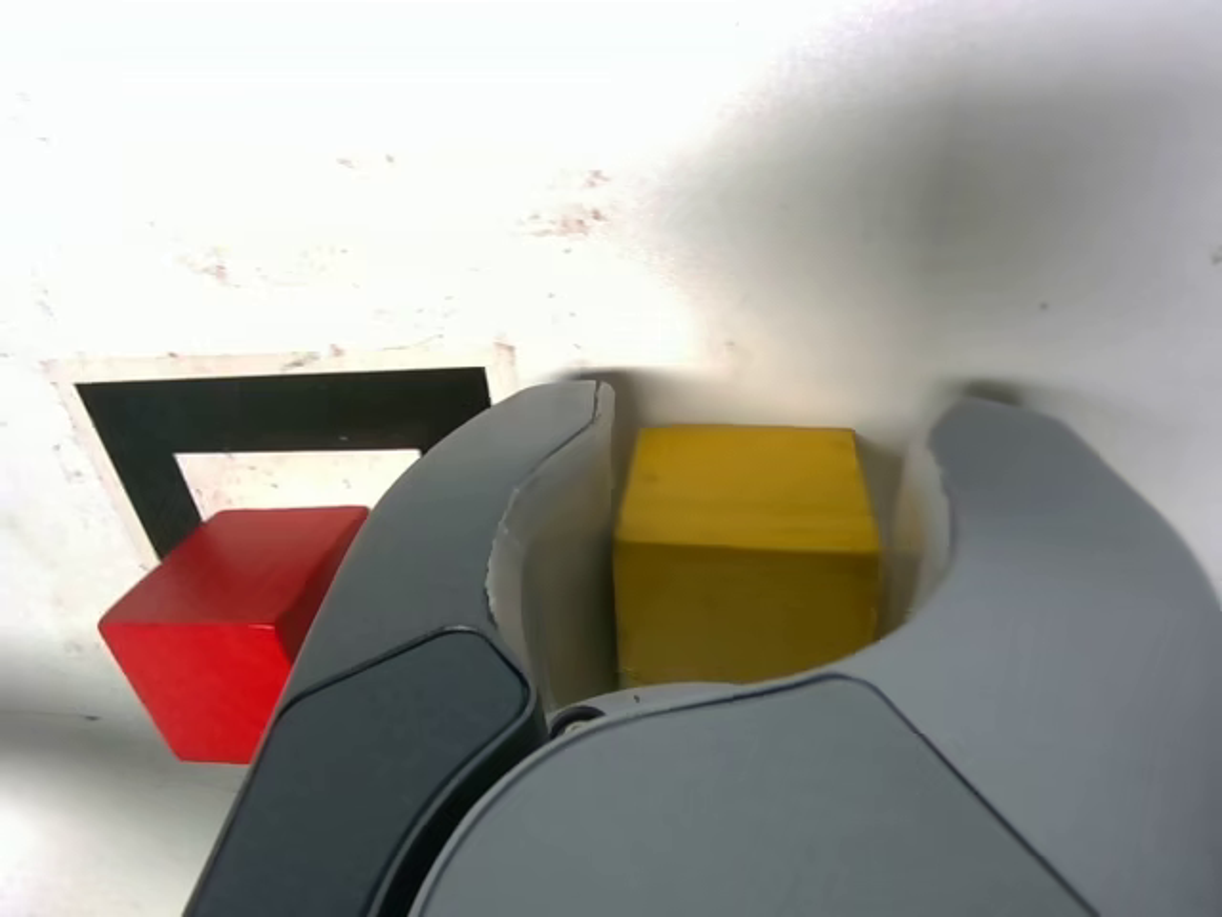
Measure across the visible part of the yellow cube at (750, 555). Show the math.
Physical span ≈ 4.0 cm
Endpoints: (615, 555), (879, 555)
Apparent span = 879 − 615 = 264 px
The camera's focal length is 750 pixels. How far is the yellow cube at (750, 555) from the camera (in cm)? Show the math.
Depth = focal length × physical span ÷ apparent span = 750 × 4.0 ÷ 264 = 11.4 cm
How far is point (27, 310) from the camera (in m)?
0.16
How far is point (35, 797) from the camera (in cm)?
25.9
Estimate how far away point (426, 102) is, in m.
0.12
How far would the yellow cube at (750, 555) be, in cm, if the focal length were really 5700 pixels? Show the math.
Depth = focal length × physical span ÷ apparent span = 5700 × 4.0 ÷ 264 = 86.4 cm
